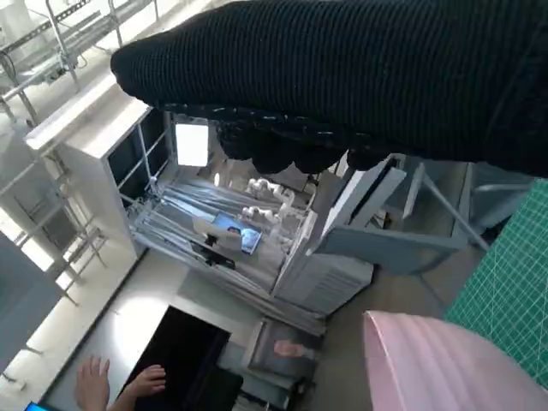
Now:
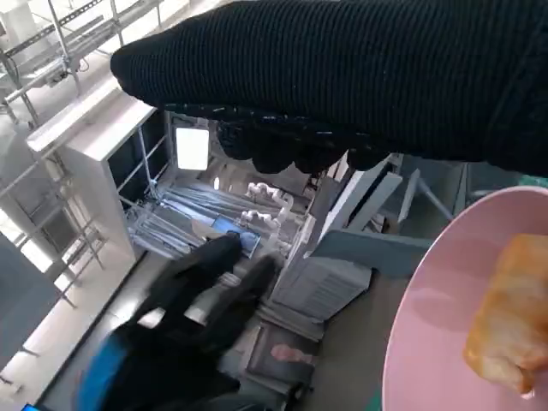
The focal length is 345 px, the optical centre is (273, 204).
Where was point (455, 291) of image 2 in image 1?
moved
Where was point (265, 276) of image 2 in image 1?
moved
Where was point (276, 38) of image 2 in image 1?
moved
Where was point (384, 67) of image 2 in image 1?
on the gripper
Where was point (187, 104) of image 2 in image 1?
on the gripper
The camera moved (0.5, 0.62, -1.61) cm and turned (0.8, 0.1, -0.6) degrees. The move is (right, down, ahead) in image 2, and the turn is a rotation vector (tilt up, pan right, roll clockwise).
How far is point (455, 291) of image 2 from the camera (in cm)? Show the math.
Match in image 1: it moved, so can't triangulate
Depth ≈ 26.4 cm
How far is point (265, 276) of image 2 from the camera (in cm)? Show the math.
Match in image 1: it moved, so can't triangulate
Depth ≈ 21.7 cm
